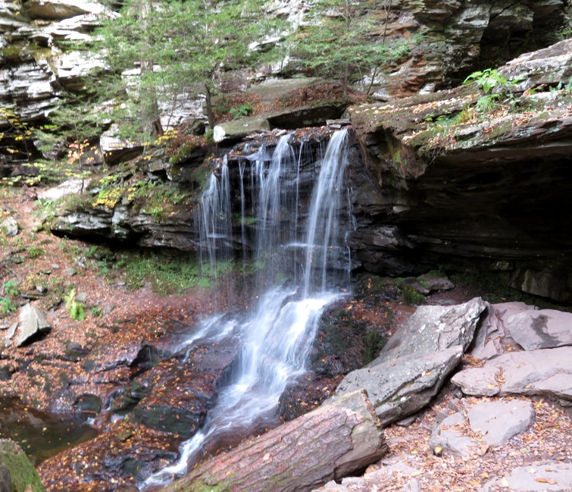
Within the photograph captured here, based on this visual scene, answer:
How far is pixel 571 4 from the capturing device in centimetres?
1145

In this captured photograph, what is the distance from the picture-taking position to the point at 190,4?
9.84 metres

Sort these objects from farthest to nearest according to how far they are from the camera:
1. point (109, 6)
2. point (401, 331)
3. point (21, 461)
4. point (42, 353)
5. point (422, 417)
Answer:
point (109, 6), point (42, 353), point (401, 331), point (422, 417), point (21, 461)

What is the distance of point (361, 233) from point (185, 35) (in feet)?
25.2

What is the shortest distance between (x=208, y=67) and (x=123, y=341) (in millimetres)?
7866

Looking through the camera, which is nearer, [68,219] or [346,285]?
[346,285]

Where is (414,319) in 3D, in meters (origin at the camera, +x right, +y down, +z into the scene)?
(2.14, 1.22, 5.97)

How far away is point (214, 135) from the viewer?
410 inches

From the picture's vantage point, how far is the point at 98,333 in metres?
9.94

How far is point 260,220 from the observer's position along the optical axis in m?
10.4

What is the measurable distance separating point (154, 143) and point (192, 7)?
4.34 metres

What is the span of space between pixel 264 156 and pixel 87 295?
713 centimetres

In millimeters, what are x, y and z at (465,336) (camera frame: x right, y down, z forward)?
(2553, 1293, 5102)

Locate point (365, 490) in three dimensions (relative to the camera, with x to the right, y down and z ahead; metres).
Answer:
(0.68, 2.09, 3.07)

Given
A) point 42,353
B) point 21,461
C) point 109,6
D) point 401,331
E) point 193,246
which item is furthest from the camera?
point 109,6

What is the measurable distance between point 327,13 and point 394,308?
32.9ft

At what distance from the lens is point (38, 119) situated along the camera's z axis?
49.9ft

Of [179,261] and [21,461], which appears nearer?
[21,461]

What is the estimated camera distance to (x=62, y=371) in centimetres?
876

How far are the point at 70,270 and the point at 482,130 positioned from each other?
12485 millimetres

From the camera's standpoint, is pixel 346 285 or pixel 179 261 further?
pixel 179 261

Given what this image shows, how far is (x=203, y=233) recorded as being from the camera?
10945 millimetres

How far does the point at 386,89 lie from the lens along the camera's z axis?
12.0 m
